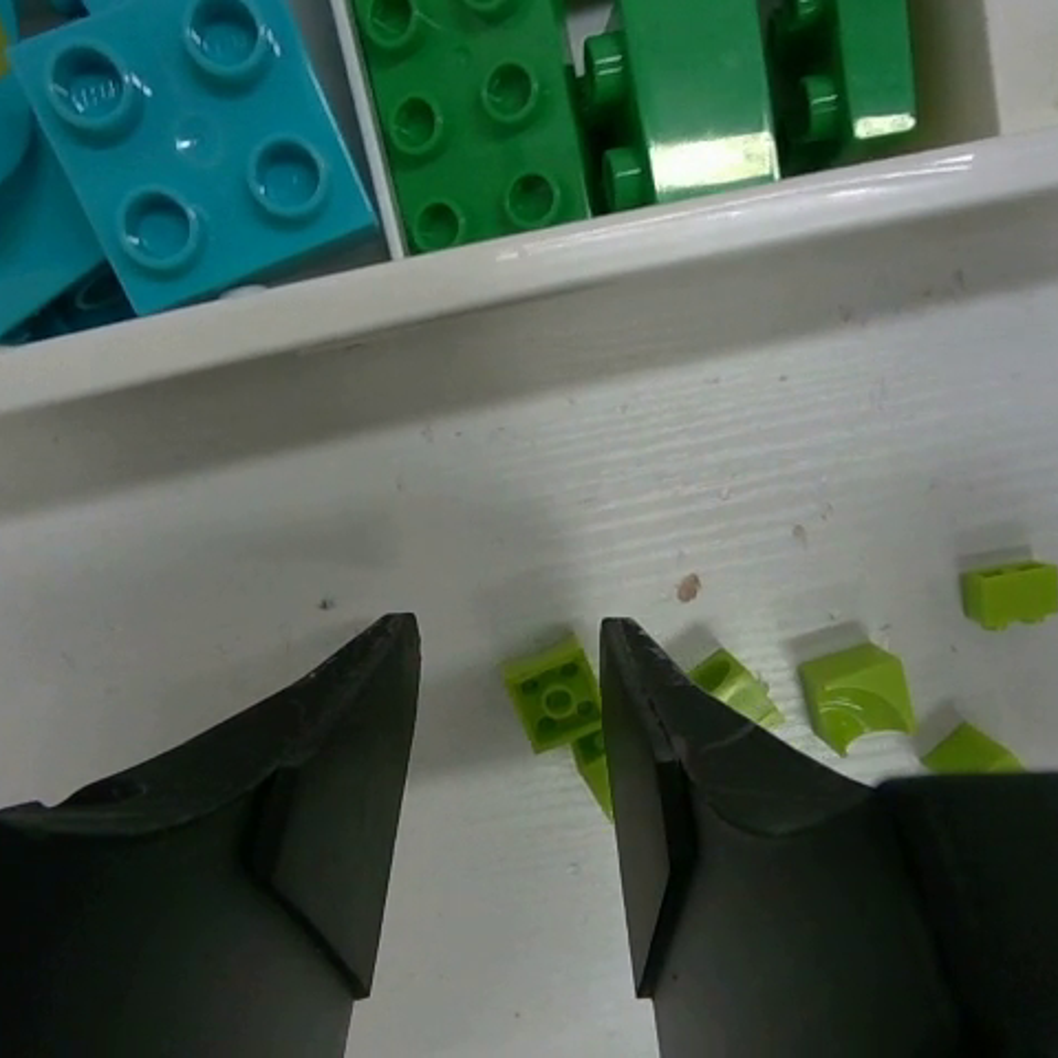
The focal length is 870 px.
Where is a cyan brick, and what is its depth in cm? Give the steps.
Pixel: (197, 144)
Edge pixels: (71, 182), (316, 81)
Span in pixels = √((316 - 71)² + (182 - 81)²) = 265 px
True span ≈ 3.0 cm
Depth = focal length · true span / span in pixels = 870 · 3.0 / 265 = 9.8 cm
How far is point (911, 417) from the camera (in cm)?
16.9
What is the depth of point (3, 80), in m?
0.11
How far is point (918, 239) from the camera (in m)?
0.16
